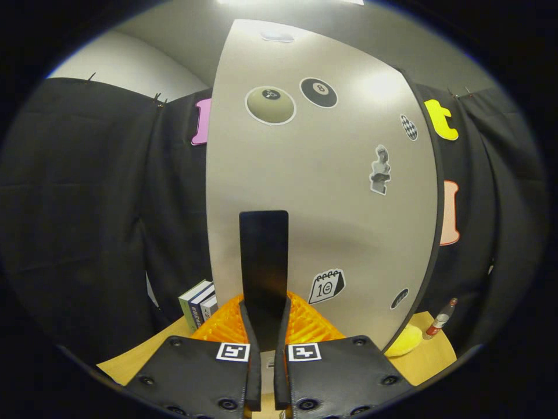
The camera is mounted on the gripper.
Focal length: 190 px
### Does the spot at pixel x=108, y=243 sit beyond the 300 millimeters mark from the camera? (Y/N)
Y

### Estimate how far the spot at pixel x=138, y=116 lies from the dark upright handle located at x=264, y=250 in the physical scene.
1352 millimeters

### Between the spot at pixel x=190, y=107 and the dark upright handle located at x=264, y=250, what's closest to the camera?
the dark upright handle located at x=264, y=250

